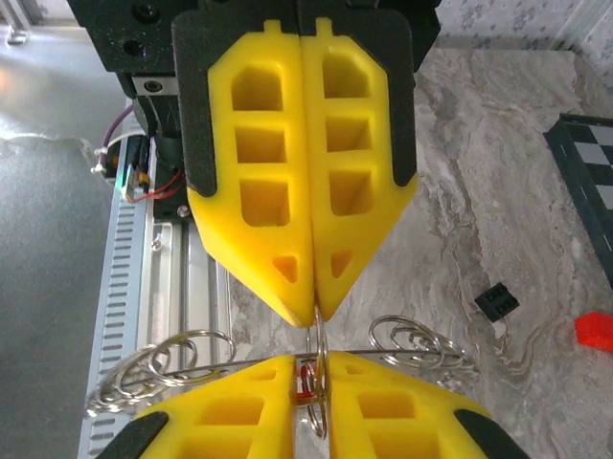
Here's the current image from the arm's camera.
Best lateral move for the gripper to clear the red block at <595, 325>: left.
Which way the red block at <595, 325> moves to reach the tiny black cube at <496, 301>, left or right in the image: left.
